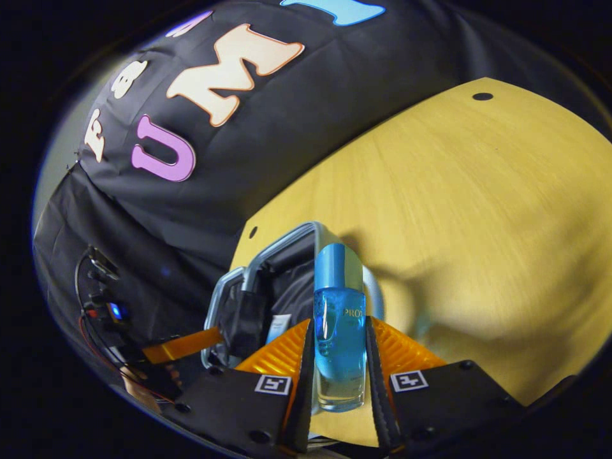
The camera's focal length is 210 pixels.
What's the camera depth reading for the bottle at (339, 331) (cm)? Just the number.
11.1
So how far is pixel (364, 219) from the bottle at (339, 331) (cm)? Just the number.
25.9
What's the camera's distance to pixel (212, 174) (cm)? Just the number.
65.3
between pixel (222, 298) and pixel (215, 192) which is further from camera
pixel (215, 192)
